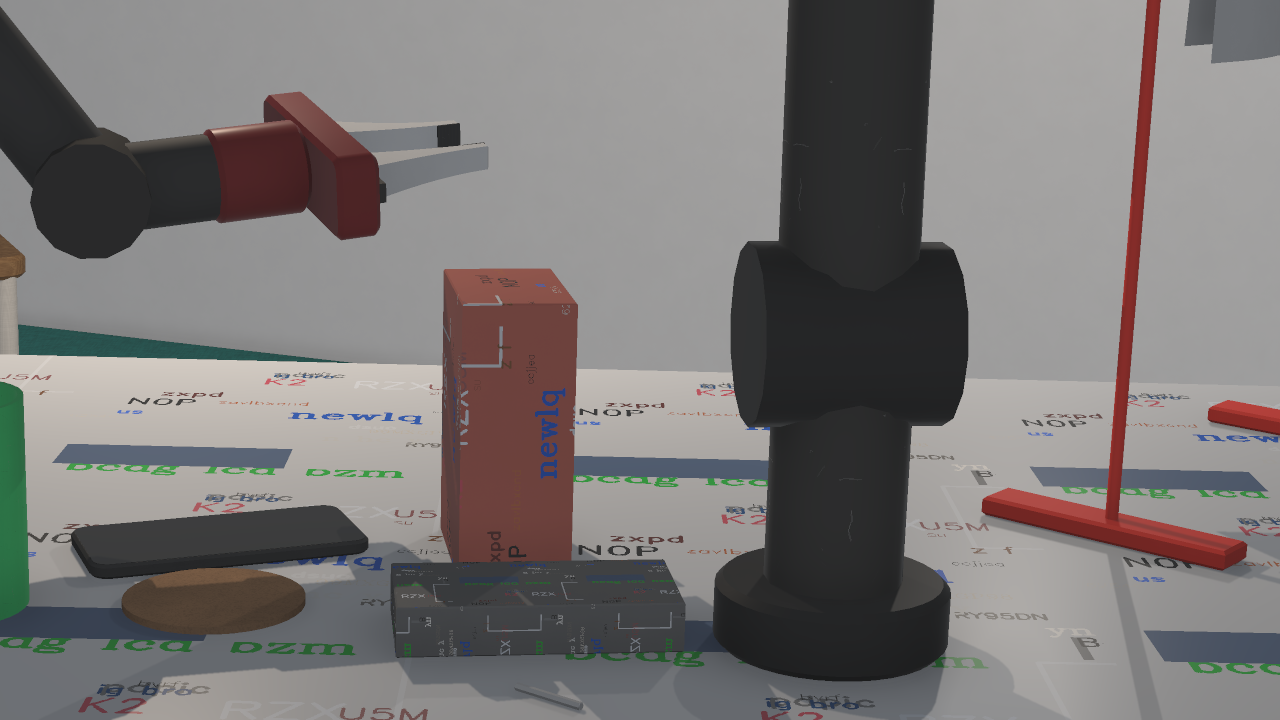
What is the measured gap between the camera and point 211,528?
1308mm

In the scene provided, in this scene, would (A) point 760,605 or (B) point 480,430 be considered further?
(B) point 480,430

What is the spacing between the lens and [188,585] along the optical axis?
4.012 ft

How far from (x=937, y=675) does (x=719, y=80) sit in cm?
301.0

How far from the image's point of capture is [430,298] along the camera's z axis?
4.352m

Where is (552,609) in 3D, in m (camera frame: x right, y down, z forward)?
(-0.044, 0.125, 1.143)

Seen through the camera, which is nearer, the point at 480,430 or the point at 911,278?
the point at 911,278

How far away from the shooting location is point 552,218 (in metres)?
4.236

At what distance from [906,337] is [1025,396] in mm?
633

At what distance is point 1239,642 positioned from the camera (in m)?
1.199

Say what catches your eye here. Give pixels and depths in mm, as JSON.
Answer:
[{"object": "phone", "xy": [217, 541], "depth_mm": 1285}]

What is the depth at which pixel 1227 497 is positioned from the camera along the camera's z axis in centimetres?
146.5

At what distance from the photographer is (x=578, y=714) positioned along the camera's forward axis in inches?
42.27

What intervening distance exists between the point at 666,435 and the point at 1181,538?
0.383 meters

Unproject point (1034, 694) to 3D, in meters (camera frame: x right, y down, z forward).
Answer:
(0.193, 0.163, 1.117)

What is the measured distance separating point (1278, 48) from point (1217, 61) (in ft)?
0.272

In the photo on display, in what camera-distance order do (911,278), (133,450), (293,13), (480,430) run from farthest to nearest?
(293,13), (133,450), (480,430), (911,278)

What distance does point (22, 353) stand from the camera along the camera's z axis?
4424mm
